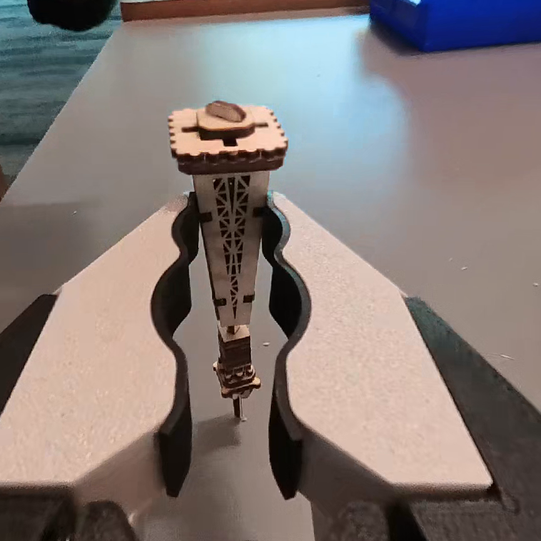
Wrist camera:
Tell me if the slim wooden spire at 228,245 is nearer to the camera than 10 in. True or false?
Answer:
true
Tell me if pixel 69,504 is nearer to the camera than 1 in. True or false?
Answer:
false
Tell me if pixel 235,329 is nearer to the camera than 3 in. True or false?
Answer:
false
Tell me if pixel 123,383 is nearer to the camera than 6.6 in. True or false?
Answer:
true
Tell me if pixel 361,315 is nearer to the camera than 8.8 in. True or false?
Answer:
true
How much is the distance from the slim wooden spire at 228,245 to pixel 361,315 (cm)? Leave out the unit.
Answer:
5.8
